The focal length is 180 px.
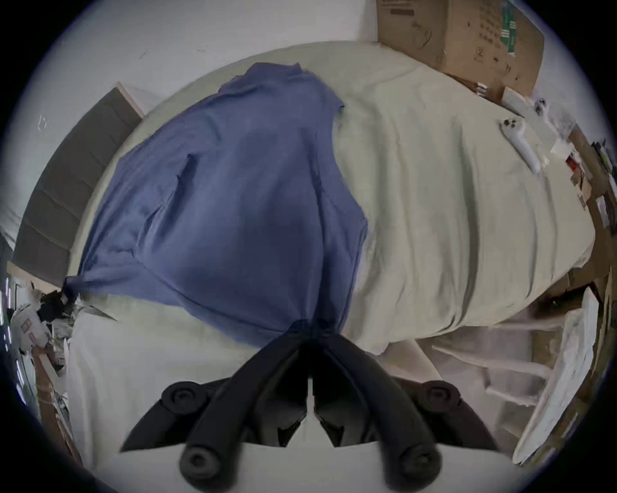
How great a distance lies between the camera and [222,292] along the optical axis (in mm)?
157

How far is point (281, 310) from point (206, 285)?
79 mm

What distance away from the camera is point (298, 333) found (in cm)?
8.9

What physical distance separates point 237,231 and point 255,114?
153 millimetres

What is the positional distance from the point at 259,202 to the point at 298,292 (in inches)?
3.59

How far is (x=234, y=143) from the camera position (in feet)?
0.594

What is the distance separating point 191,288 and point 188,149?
0.185m

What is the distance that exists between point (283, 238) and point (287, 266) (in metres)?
0.025

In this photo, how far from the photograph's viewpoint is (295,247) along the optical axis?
0.159 meters

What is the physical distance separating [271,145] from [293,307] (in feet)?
0.542

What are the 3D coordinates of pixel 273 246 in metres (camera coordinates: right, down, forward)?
(-0.031, 0.000, 0.161)

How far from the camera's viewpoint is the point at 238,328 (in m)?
0.149

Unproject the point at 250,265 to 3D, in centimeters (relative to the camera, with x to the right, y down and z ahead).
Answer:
(-5.3, 1.7, 16.0)

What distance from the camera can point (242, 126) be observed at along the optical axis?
18.4cm

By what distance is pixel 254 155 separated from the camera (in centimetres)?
17.5

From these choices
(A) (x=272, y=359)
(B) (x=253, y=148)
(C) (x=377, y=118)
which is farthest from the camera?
(B) (x=253, y=148)

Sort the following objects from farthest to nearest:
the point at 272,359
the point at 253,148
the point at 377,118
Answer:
the point at 253,148 → the point at 377,118 → the point at 272,359

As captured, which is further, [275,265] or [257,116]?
[257,116]

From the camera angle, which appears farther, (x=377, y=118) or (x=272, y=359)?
(x=377, y=118)

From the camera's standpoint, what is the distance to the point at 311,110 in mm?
174

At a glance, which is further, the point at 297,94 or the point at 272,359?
the point at 297,94

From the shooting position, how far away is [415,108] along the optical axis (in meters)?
0.153

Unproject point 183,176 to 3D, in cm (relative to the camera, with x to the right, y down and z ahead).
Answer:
(-16.0, -9.0, 18.6)
